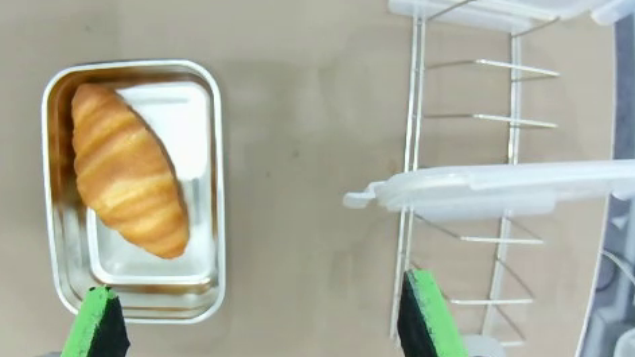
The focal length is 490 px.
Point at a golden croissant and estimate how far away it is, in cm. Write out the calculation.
Pixel: (125, 173)
Edge pixels: (92, 85), (151, 252)
Apparent span = √((151 - 92)² + (252 - 85)²) = 177 px
Real span ≈ 13.1 cm
Depth = focal length · real span / apparent span = 490 · 13.1 / 177 = 36.3 cm
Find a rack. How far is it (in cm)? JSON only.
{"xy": [511, 233], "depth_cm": 38.4}
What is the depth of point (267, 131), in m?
0.377
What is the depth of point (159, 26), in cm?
36.7
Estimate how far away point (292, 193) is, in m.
0.384
